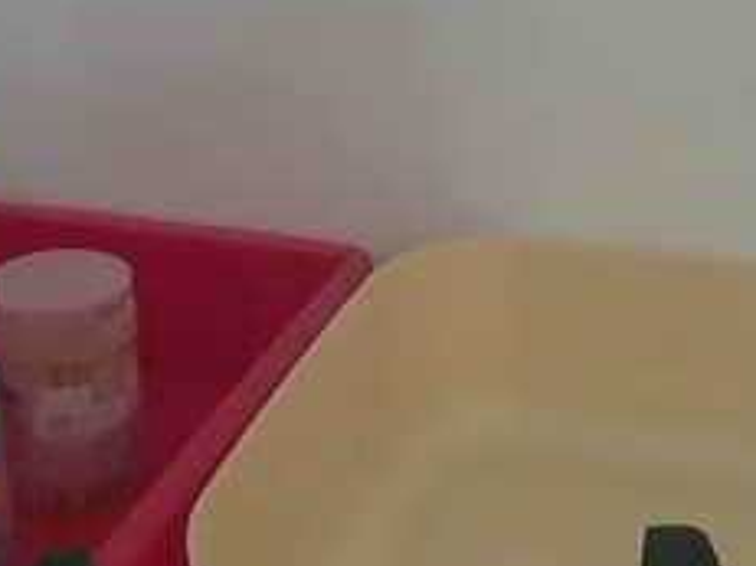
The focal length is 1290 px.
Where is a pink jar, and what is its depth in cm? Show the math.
Location: (63, 322)
Edges: (55, 254), (80, 508)
Size in the image = √((80 - 55)² + (508 - 254)²) = 255 px
Real size ≈ 8.6 cm
Depth = focal length · real size / size in the image = 1290 · 8.6 / 255 = 43.5 cm
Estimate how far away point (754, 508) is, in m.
0.45
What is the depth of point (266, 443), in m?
0.36
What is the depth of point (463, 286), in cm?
47.5
